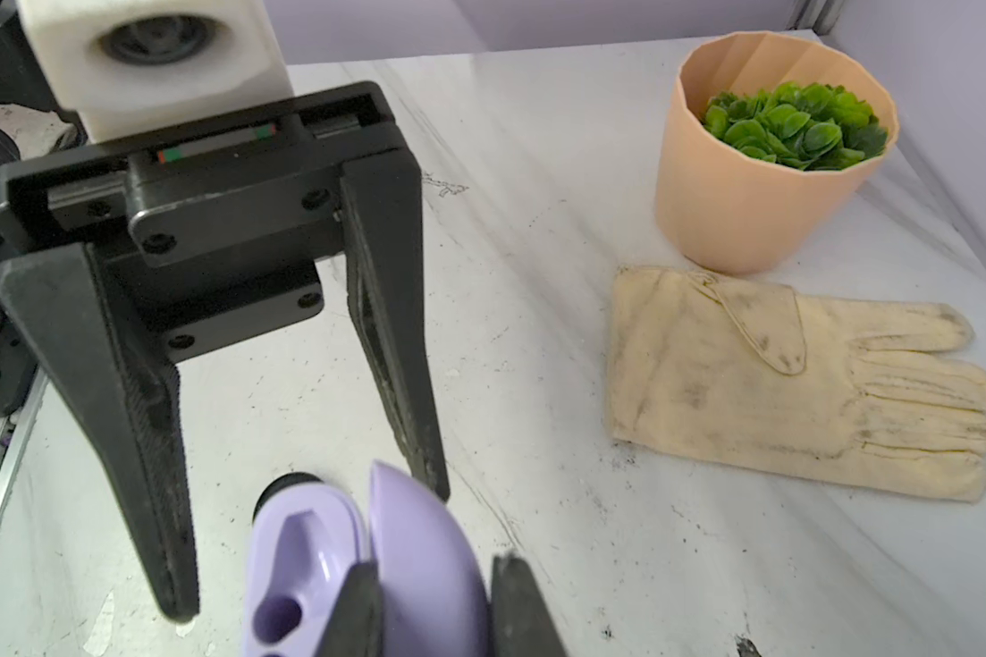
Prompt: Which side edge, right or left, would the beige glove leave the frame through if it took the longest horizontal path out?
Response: Left.

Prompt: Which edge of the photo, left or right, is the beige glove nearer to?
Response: Right.

